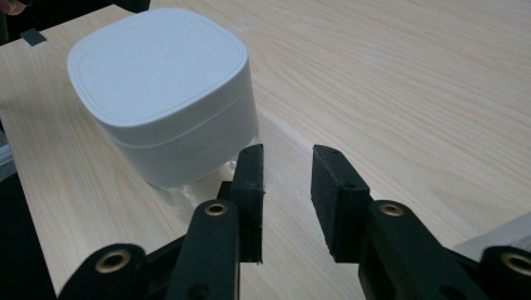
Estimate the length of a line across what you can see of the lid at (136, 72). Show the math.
Actual size: about 7.3 cm
Edge pixels: (79, 96), (232, 33)
Size in pixels = sqrt((232 - 79)^2 + (96 - 33)^2) = 165 px
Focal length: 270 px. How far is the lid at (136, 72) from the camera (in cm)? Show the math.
Depth = focal length * actual size / size in pixels = 270 * 7.3 / 165 = 11.9 cm
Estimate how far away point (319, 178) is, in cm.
9.5
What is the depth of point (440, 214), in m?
0.19
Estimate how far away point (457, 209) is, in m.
0.19
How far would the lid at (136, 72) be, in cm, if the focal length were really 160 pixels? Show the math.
Depth = focal length * actual size / size in pixels = 160 * 7.3 / 165 = 7.1 cm
